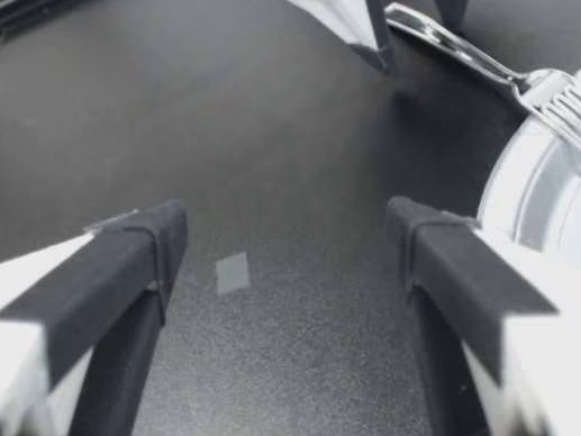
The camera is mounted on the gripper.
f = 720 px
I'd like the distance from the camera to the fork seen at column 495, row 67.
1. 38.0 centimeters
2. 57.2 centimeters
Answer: 1
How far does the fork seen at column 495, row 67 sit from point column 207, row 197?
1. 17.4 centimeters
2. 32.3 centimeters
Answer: 1
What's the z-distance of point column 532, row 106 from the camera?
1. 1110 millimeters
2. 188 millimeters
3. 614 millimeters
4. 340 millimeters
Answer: 4
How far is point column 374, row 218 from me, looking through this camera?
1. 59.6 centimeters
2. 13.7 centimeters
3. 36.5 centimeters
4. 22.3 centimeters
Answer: 3
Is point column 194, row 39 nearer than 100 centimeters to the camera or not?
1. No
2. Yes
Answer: 2
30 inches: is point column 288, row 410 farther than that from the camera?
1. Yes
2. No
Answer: 2
